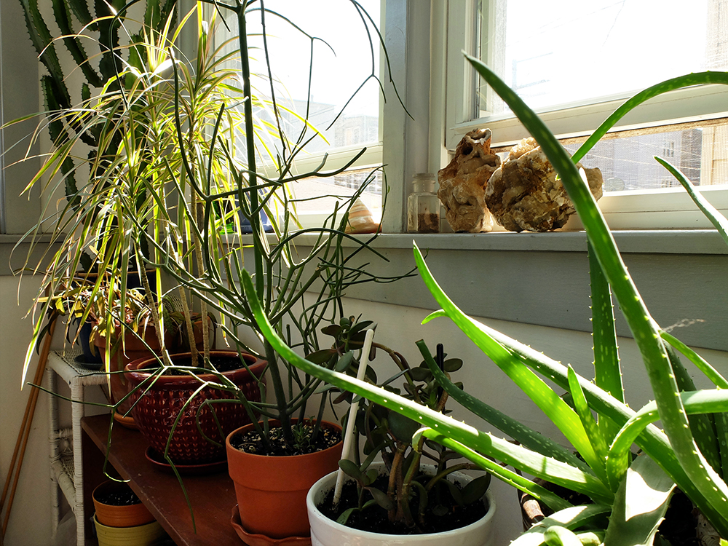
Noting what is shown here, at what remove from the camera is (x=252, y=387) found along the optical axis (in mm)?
921

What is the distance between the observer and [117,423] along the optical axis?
48.4 inches

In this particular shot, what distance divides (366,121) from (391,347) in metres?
0.53

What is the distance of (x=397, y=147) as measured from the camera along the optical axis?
2.88ft

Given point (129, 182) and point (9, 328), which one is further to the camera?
point (9, 328)

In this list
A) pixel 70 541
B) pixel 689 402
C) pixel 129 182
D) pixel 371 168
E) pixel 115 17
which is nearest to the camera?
pixel 689 402

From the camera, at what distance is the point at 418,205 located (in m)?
0.85

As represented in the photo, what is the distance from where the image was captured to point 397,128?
0.88 m

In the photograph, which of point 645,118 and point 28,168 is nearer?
point 645,118

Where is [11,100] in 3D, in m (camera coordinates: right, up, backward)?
(-1.06, 0.52, -1.58)

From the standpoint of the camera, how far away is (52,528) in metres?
1.66

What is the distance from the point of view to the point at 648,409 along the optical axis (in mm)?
275

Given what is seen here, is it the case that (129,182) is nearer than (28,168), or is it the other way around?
(129,182)

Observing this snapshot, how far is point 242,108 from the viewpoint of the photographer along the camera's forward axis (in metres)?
1.40

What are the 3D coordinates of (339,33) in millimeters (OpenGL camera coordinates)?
(-55, 543, -1187)

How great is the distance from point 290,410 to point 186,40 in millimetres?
1298

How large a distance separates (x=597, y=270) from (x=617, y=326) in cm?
21

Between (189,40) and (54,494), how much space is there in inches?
55.4

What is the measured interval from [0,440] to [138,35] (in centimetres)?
124

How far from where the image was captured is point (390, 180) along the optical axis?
35.6 inches

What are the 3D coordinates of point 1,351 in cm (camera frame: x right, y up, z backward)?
(-108, -24, -156)

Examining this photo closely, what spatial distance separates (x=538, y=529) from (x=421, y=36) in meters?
0.79

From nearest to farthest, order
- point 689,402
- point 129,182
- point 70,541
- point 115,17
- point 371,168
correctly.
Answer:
point 689,402 → point 115,17 → point 129,182 → point 371,168 → point 70,541
